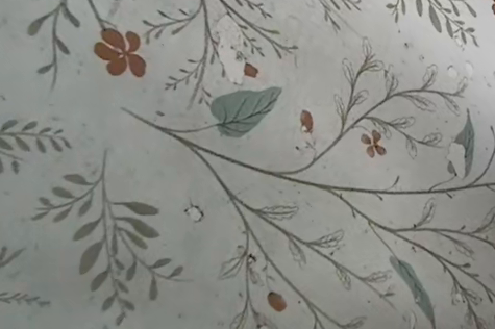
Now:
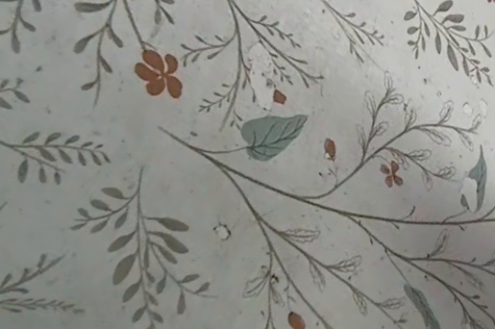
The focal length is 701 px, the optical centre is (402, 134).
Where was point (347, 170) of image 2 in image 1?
[326, 142]
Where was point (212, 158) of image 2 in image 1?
[180, 138]
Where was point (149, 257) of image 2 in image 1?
[117, 244]
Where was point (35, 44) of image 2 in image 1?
out of view
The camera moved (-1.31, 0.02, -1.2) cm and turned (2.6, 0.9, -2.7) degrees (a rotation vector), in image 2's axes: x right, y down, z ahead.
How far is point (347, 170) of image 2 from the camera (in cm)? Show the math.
Match in image 1: (326, 142)
Lens distortion: small
With the camera's turn undone = (326, 142) rotated by (-2.6, -0.9, 2.7) degrees = (314, 170)
Parallax in x = 314 - 347 = -33 px
Pixels from centre = 314 - 402 = -88 px
Depth = (focal length × move right - pixels from centre × move ahead) / parallax = (701 × (-1.31) - (-88) × (-1.2)) / (-33) = (-918.31 - 105.6) / (-33) = -1023.91 / (-33) = 31.0 cm
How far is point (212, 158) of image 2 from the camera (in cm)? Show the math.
Match in image 1: (180, 138)
Lens distortion: small
With the camera's turn undone = (180, 138) rotated by (-2.6, -0.9, 2.7) degrees = (167, 159)
Parallax in x = 167 - 212 = -45 px
Pixels from centre = 167 - 402 = -235 px
Depth = (focal length × move right - pixels from centre × move ahead) / parallax = (701 × (-1.31) - (-235) × (-1.2)) / (-45) = (-918.31 - 282) / (-45) = -1200.31 / (-45) = 26.7 cm
